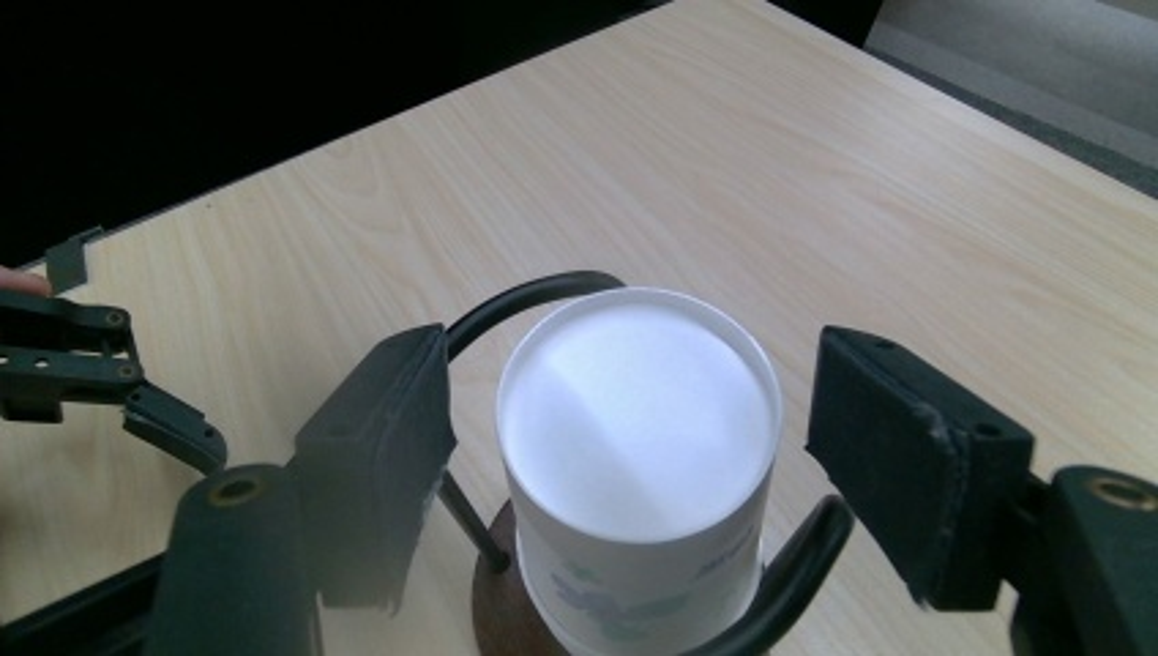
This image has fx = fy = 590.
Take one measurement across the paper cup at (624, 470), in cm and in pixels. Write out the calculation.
Physical span ≈ 4.8 cm
Edges: (509, 470), (768, 470)
Span in pixels = 768 - 509 = 259 px
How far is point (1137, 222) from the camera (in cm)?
30.3
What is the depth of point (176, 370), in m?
0.304
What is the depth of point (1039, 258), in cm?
29.5
